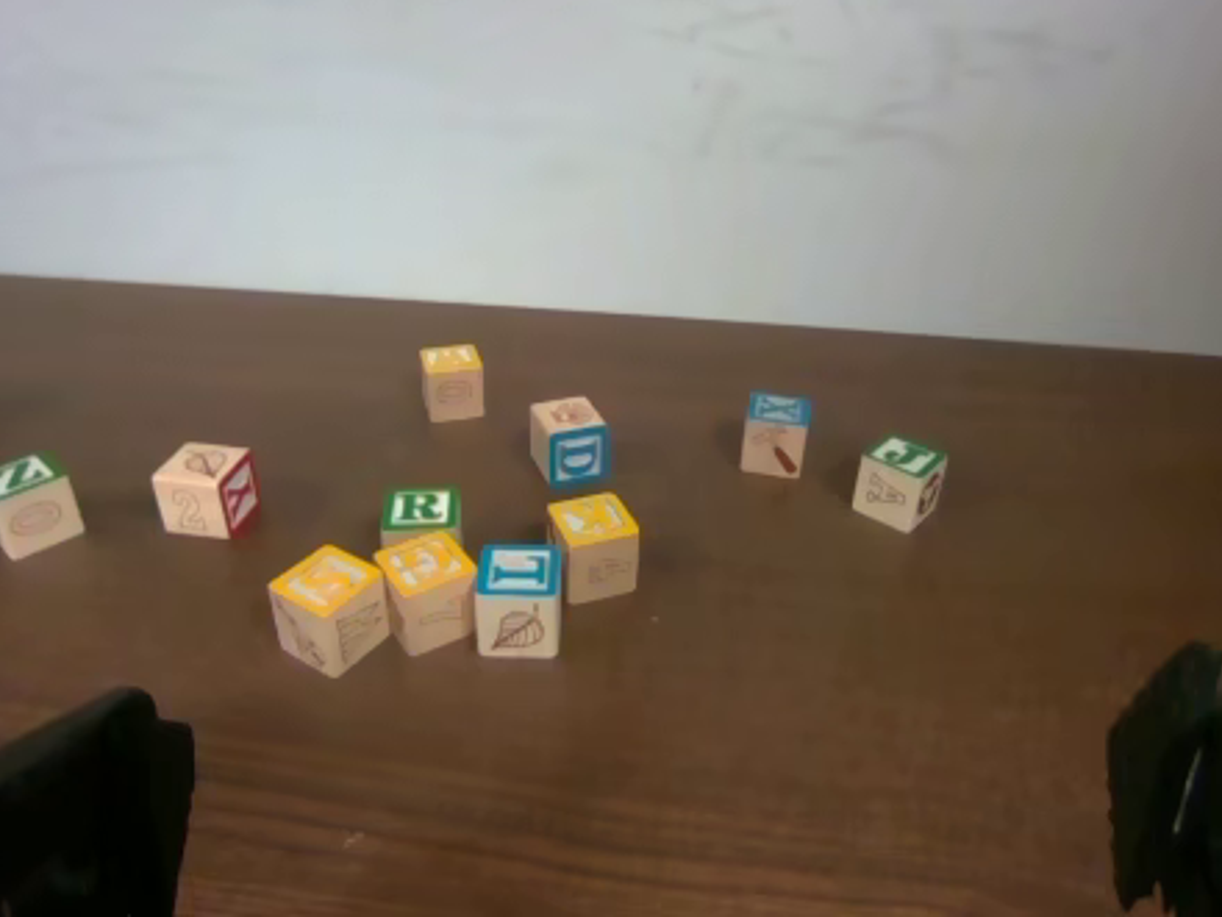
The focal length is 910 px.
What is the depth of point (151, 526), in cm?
40.7
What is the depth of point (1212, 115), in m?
0.526
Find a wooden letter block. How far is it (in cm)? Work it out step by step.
Position in the image: (34, 523)
Edges: (14, 463), (45, 549)
Size in the image = √((45 - 14)² + (549 - 463)²) = 91 px
Physical size ≈ 3.9 cm
Distance = focal length · physical size / size in the image = 910 · 3.9 / 91 = 39.0 cm
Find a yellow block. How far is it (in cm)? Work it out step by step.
Position in the image: (595, 518)
Edges: (557, 526), (627, 512)
Size in the image = √((627 - 557)² + (526 - 512)²) = 71 px
Physical size ≈ 3.0 cm
Distance = focal length · physical size / size in the image = 910 · 3.0 / 71 = 38.5 cm
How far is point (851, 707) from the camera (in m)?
0.325
